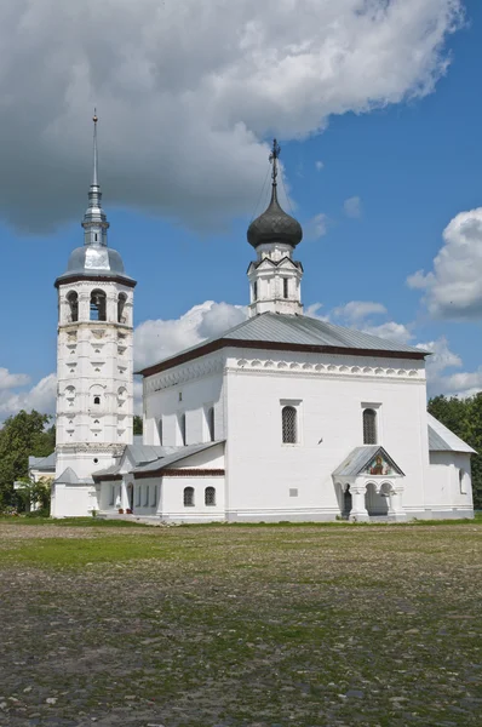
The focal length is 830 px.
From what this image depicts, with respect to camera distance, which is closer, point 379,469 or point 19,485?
point 379,469

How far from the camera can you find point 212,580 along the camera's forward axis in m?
12.6

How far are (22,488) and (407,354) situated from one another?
2551 cm

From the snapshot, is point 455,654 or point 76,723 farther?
point 455,654

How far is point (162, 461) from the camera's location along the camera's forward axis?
38.9 meters

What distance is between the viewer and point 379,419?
4184cm

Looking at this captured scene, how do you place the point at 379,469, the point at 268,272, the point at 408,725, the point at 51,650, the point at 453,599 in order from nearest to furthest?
1. the point at 408,725
2. the point at 51,650
3. the point at 453,599
4. the point at 379,469
5. the point at 268,272

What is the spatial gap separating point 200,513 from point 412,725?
107 feet

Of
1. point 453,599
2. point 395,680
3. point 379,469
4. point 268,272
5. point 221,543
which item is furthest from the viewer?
point 268,272

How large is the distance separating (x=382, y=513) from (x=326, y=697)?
3604cm

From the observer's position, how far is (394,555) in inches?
672

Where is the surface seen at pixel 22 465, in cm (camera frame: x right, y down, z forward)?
(-1576, 738, 5972)

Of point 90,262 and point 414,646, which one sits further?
point 90,262

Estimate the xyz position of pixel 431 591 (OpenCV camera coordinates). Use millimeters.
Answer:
(2534, 3033, 11008)

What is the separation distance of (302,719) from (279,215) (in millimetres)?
43897

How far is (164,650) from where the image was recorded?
7273 millimetres

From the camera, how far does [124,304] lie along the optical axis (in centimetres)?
4866

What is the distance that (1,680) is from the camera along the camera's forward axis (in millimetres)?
6141

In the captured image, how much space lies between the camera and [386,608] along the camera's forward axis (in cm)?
955

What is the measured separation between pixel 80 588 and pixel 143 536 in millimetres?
14490

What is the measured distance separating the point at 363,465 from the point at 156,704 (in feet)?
110

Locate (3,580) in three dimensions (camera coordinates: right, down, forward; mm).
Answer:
(-3703, 3382, 12891)

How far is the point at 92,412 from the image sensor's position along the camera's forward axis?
154 ft
